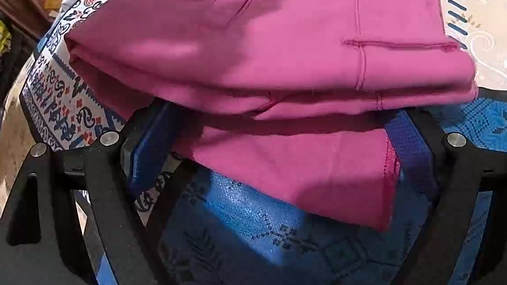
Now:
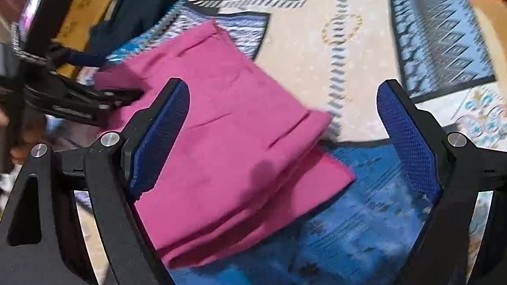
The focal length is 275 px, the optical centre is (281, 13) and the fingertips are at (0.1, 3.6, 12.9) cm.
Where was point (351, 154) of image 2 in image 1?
[488, 110]
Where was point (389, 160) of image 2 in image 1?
out of view
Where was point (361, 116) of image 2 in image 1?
[495, 50]
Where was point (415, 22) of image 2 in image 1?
out of view
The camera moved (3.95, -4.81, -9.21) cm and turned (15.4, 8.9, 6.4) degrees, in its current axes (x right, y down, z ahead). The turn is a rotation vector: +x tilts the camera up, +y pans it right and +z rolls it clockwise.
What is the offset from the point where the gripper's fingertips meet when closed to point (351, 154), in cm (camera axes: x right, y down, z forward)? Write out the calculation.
In image 1: (488, 110)
Lens distortion: too large to triangulate
Depth by eye ≈ 19.8 cm
Right of the camera ≈ 5.7 cm
Down from the camera ≈ 11.5 cm
From the fingertips = (right, down, depth) - fingertips = (5.7, 11.5, 19.8) - (0.1, 3.6, 12.9) = (5.6, 7.9, 6.9) cm
Between the fingers? no
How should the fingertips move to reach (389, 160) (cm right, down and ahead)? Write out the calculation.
In image 1: out of view, so can't triangulate
Depth by eye ≈ 17.8 cm
Right of the camera ≈ 8.3 cm
Down from the camera ≈ 11.4 cm
From the fingertips = (right, down, depth) - fingertips = (8.3, 11.4, 17.8) - (0.1, 3.6, 12.9) = (8.2, 7.8, 4.9) cm
Between the fingers? no
